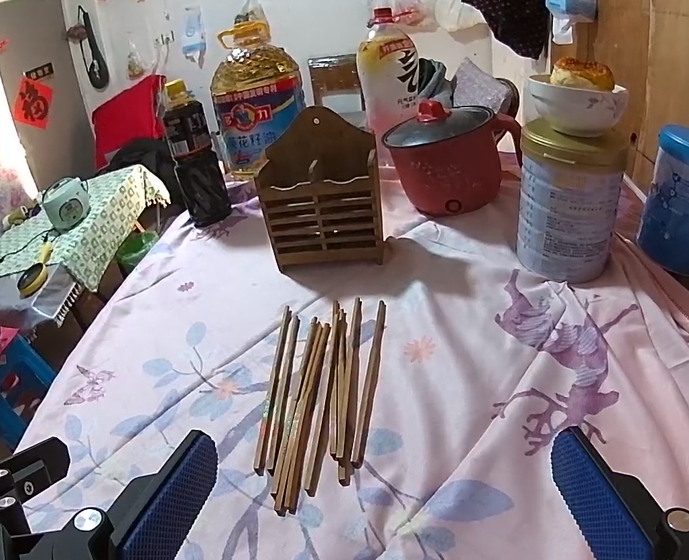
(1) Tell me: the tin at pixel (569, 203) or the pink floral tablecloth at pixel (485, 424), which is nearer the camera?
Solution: the pink floral tablecloth
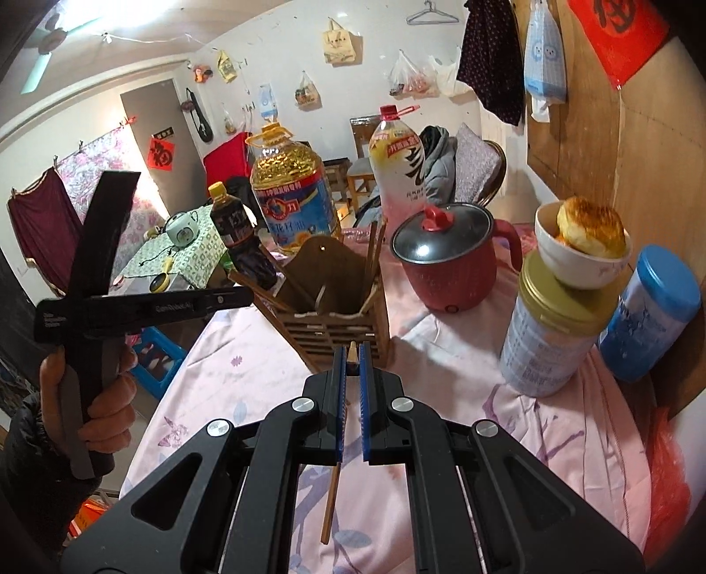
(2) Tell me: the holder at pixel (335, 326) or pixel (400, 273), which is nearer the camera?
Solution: the holder at pixel (335, 326)
